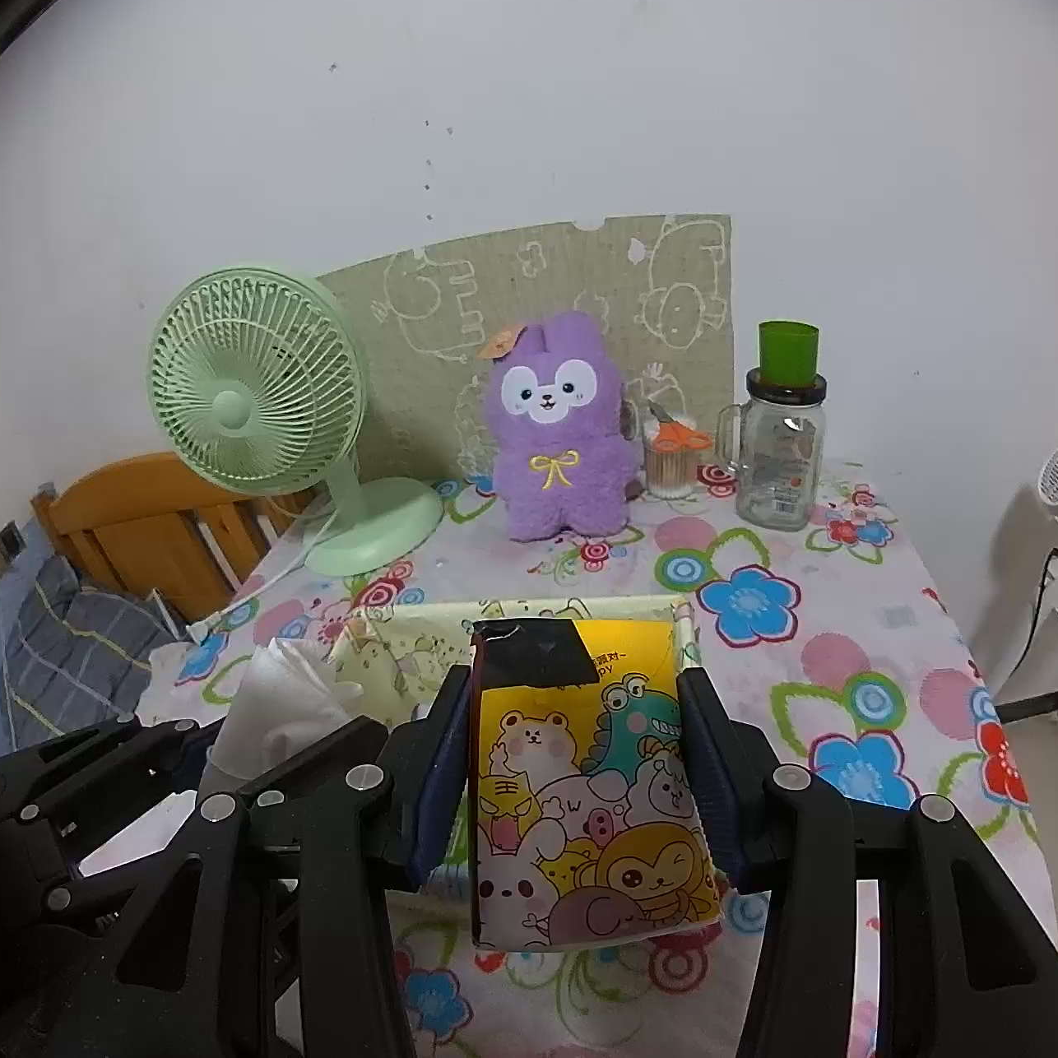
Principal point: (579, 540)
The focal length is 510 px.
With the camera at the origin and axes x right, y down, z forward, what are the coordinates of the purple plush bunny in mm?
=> (-11, -76, 448)
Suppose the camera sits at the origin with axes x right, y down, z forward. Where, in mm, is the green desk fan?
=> (-248, -137, 314)
